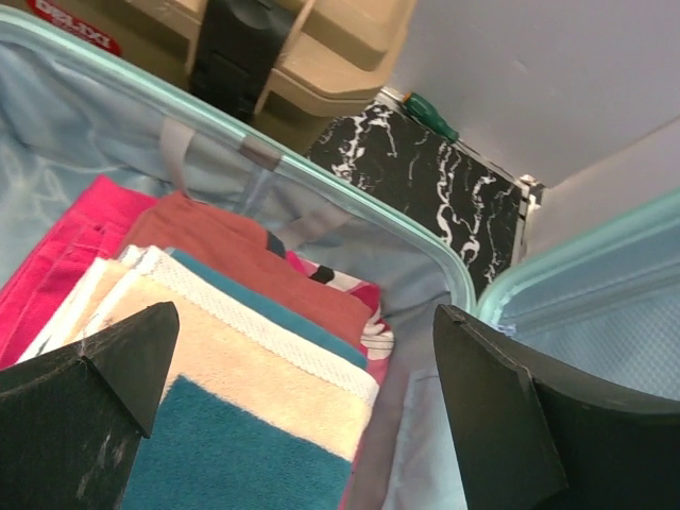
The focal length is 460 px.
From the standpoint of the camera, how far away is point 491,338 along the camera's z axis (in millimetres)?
109

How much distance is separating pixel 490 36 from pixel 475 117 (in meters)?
0.107

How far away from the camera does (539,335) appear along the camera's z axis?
35.7 centimetres

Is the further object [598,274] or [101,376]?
[598,274]

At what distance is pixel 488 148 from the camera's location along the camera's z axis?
0.618 metres

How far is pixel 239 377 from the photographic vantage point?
252 millimetres

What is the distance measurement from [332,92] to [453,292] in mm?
189

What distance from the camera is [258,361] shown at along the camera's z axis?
0.260 meters

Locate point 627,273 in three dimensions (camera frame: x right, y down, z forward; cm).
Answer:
(19.3, 1.3, 31.3)

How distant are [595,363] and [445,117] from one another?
1.277ft

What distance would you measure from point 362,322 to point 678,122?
431mm

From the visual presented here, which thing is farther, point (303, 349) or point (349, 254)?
point (349, 254)

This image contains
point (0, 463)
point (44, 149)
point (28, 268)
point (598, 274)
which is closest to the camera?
point (0, 463)

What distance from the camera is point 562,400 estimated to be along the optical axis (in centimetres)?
7.2

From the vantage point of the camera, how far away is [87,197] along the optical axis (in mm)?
318

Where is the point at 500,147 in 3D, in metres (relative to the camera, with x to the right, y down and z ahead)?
(0.212, -0.142, 0.613)

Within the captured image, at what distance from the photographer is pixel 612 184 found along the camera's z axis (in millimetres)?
554

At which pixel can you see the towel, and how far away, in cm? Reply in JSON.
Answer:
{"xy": [236, 384], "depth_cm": 25.0}
